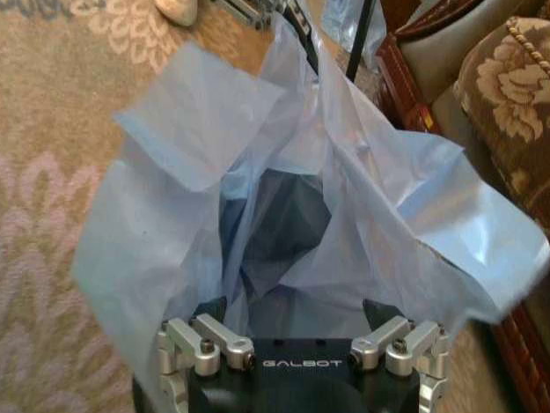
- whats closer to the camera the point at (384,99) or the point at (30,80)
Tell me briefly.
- The point at (30,80), by the look of it.
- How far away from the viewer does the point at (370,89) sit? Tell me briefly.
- About 111.0 centimeters from the camera.
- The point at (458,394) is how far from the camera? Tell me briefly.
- Depth: 66.3 centimeters.
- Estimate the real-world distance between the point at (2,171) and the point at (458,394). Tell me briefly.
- Around 93.7 centimeters.
